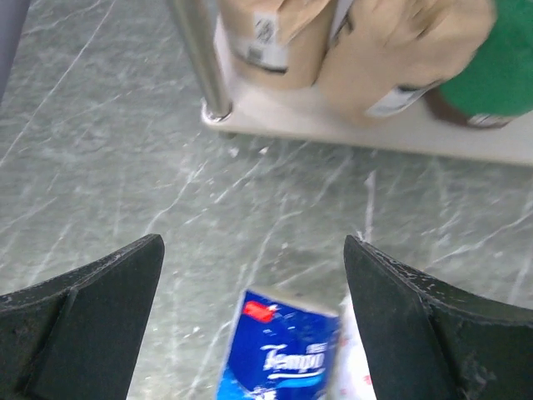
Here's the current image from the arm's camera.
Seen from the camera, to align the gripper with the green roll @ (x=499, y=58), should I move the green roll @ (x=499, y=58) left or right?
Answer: Left
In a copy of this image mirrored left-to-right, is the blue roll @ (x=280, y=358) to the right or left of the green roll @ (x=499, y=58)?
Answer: Right
